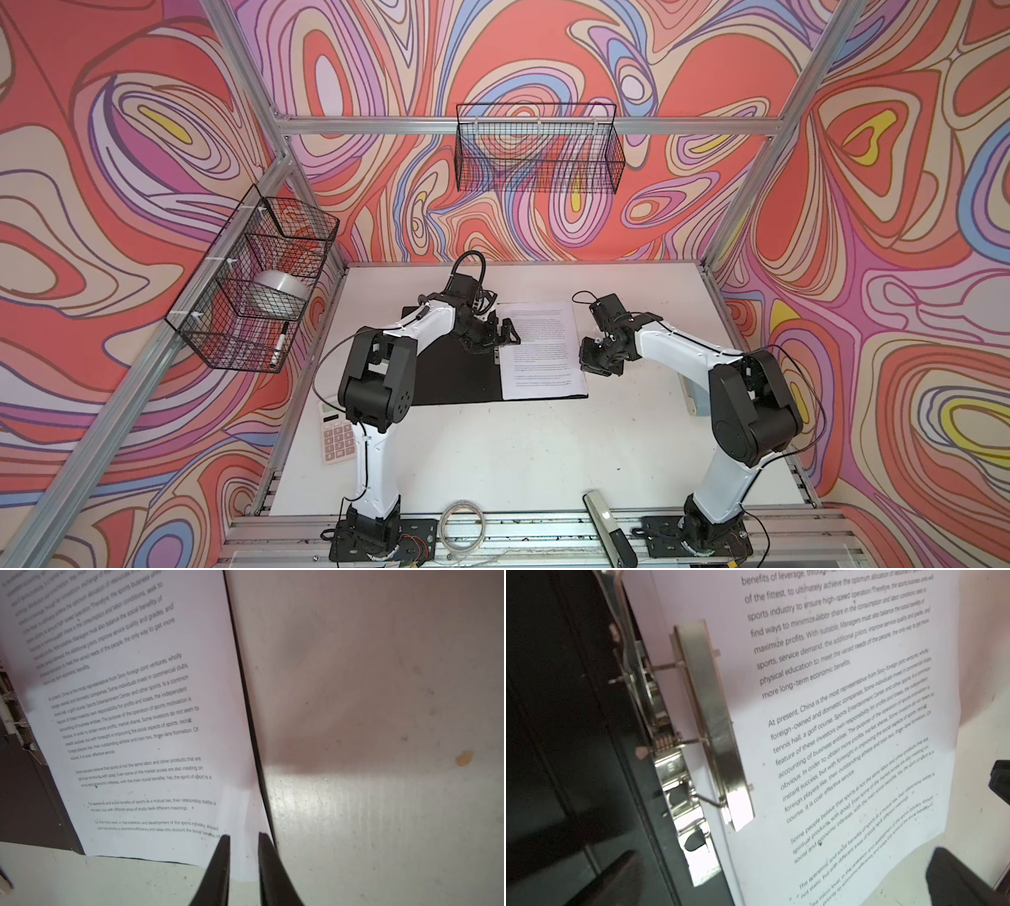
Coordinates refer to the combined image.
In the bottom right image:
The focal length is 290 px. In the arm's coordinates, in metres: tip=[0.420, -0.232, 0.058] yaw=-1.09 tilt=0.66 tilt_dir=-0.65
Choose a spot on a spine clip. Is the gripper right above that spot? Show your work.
Spine clip: at (711, 721)
Where the gripper would land: (737, 827)
Error right in the image ≈ -0.009 m
Error up in the image ≈ 0.043 m
Image right, in the arm's axes = (cos(yaw), sin(yaw)) = (cos(-1.09), sin(-1.09)) = (0.462, -0.887)
Image up, in the arm's axes = (-sin(yaw), cos(yaw)) = (0.887, 0.462)
Move = error right × image right + error up × image up = -0.009 × (0.462, -0.887) + 0.043 × (0.887, 0.462) = (0.034, 0.028) m
New position = tip + move = (0.420, -0.232) + (0.034, 0.028) = (0.454, -0.204) m
Distance to move = √(0.034² + 0.028²) = 0.044 m
Lined up (within 0.02 m)? 0.044 ≥ 0.02, so no
